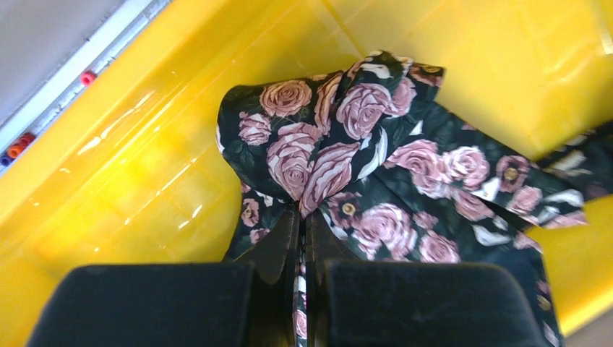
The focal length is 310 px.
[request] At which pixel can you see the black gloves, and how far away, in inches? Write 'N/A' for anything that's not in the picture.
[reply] N/A
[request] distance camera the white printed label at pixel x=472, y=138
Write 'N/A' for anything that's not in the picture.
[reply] N/A
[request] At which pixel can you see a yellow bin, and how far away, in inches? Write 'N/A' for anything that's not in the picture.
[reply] x=144, y=181, 7.0 inches
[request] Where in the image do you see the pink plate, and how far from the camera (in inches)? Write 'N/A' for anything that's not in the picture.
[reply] N/A
